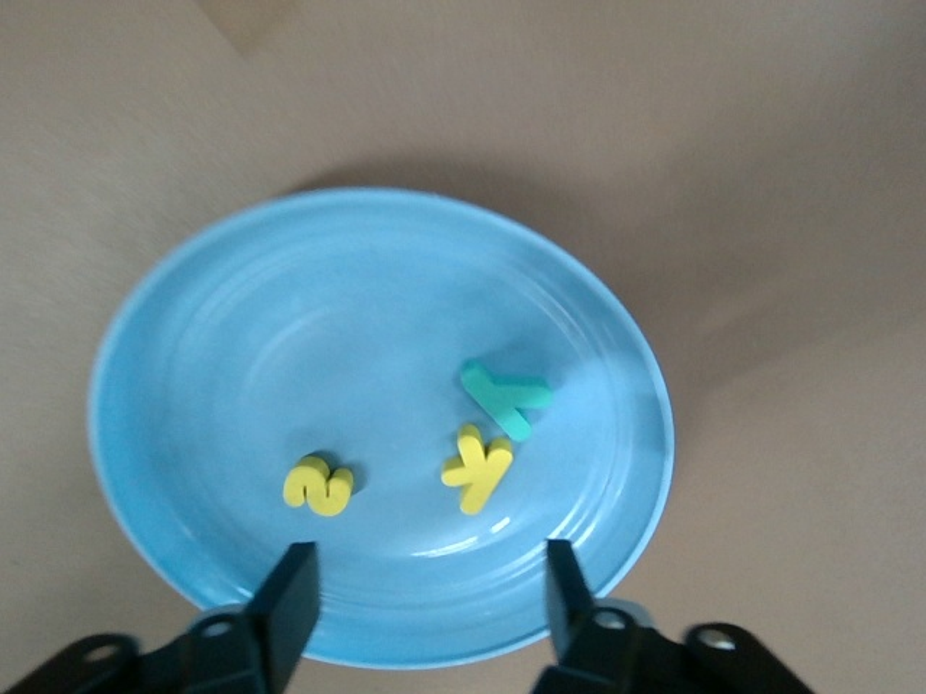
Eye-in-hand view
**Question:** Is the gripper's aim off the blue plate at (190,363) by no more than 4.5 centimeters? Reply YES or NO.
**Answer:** NO

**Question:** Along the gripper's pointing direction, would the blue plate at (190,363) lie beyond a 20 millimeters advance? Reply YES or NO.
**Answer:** YES

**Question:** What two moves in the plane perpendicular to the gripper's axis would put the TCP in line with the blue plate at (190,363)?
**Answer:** 8.4 centimeters left, 5.6 centimeters up

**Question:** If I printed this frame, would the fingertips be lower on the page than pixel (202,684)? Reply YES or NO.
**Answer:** NO

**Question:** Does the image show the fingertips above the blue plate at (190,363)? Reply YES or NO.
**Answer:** NO

